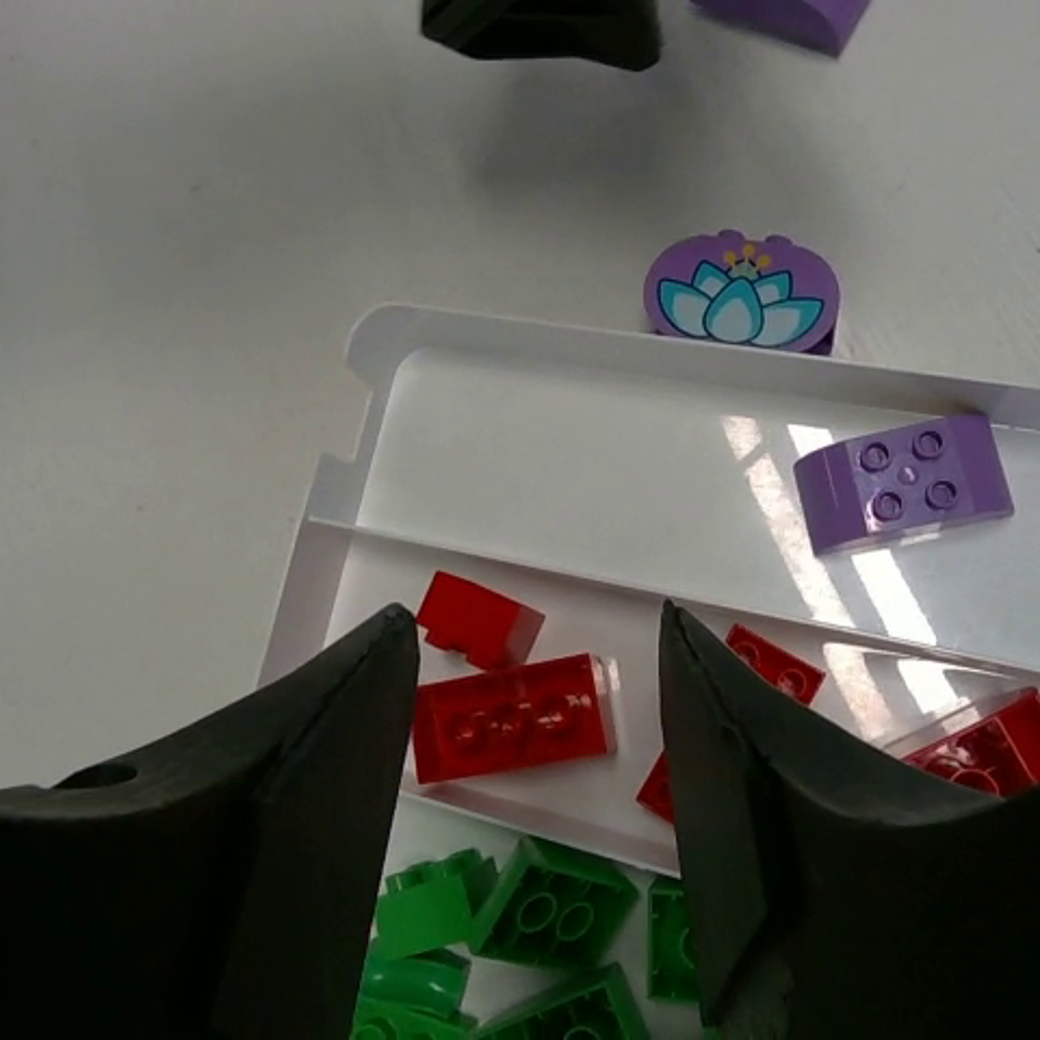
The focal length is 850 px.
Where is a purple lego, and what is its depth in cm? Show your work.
Position in the image: (921, 477)
Edge pixels: (803, 503), (1000, 461)
Size in the image = sqrt((1000 - 803)**2 + (503 - 461)**2) = 201 px
Real size ~ 6.0 cm
Distance = focal length * real size / size in the image = 850 * 6.0 / 201 = 25.4 cm
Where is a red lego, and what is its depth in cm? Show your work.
Position in the image: (525, 716)
Edge pixels: (502, 672), (519, 769)
Size in the image = sqrt((519 - 502)**2 + (769 - 672)**2) = 98 px
Real size ~ 3.1 cm
Distance = focal length * real size / size in the image = 850 * 3.1 / 98 = 26.9 cm
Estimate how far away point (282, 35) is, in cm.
37.8
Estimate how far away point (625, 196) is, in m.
0.324
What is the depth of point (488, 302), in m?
0.331
